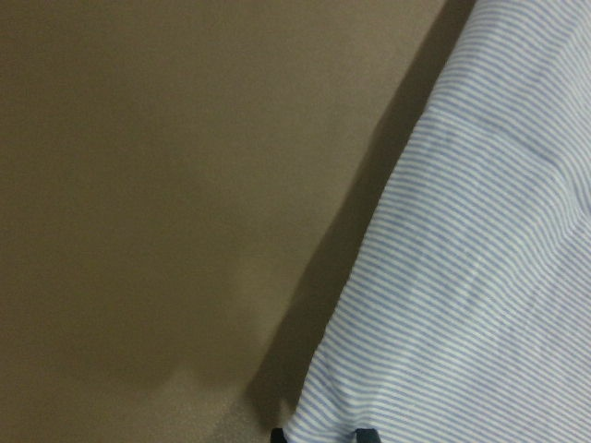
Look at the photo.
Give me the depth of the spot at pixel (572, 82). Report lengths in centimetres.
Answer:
17.2cm
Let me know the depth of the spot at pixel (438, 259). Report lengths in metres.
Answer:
0.152m
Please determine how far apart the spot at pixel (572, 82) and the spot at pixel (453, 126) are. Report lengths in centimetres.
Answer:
5.9cm
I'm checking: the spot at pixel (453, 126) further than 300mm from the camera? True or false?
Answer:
False
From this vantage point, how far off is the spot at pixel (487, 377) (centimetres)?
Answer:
17.5cm
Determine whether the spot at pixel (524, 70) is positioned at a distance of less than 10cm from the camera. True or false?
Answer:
False
